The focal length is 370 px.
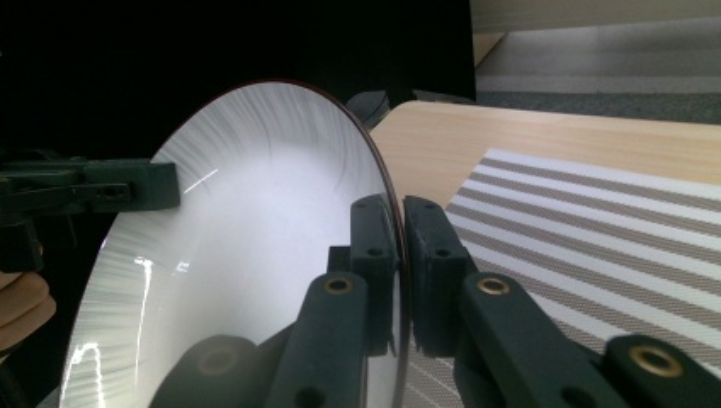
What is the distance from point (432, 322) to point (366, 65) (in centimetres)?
164.2

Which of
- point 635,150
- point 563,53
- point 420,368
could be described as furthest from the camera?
point 563,53

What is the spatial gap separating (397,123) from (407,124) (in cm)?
1.6

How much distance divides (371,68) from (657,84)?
1062 mm

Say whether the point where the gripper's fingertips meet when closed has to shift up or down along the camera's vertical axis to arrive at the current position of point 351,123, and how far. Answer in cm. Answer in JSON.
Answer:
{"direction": "up", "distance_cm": 3.7}

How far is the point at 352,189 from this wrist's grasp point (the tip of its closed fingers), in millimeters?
42

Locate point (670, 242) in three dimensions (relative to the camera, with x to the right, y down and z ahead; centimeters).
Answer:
(21.3, 2.7, 25.1)

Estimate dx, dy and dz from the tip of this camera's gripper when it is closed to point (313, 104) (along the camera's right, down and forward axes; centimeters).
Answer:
(-2.8, -4.8, 4.3)

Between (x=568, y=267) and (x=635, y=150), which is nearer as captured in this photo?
(x=568, y=267)

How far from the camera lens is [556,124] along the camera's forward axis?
374 millimetres

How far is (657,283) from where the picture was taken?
23.6 centimetres

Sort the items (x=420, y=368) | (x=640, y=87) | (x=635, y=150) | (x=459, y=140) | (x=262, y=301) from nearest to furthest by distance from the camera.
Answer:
1. (x=262, y=301)
2. (x=420, y=368)
3. (x=635, y=150)
4. (x=459, y=140)
5. (x=640, y=87)

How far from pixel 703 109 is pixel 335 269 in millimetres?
1558

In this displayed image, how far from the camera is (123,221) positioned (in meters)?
0.19

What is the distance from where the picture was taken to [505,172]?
35.2cm

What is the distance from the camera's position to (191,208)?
0.631ft

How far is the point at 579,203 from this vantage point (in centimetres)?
29.8

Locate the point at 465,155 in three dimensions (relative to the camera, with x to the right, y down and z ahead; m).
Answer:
(0.111, -0.050, 0.390)

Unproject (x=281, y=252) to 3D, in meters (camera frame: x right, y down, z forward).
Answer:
(-0.036, 0.023, 0.172)

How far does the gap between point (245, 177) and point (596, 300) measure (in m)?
0.23

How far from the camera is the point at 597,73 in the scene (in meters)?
1.47

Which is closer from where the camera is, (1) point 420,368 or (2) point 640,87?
(1) point 420,368

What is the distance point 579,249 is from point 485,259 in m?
0.07

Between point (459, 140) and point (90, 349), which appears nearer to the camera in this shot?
point (90, 349)

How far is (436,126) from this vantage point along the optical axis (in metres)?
0.45

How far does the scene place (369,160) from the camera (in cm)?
13.1

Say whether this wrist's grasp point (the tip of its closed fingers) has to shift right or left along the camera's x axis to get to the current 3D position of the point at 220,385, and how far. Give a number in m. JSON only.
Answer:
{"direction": "left", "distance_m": 0.028}
